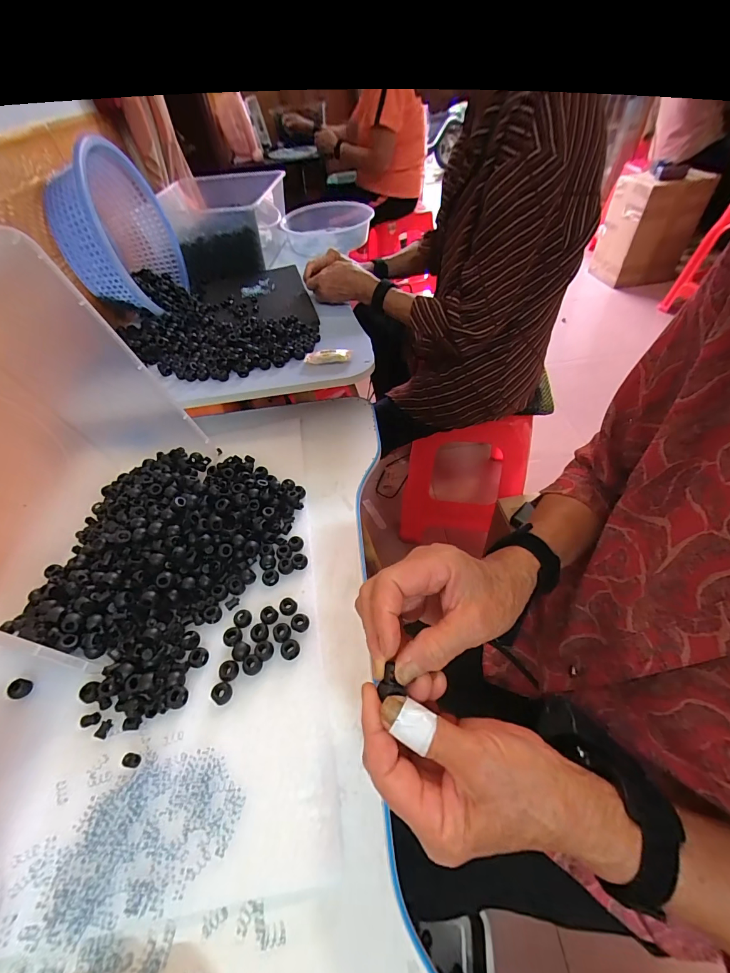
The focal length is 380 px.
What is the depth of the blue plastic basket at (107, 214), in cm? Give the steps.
Edges: (79, 139), (189, 288)
Actual size ≈ 34.6 cm
Size in pixels = √((189 − 79)² + (288 − 139)²) = 185 px
Distance from the camera = focal length × actual size / size in pixels = 380 × 34.6 / 185 = 71.1 cm
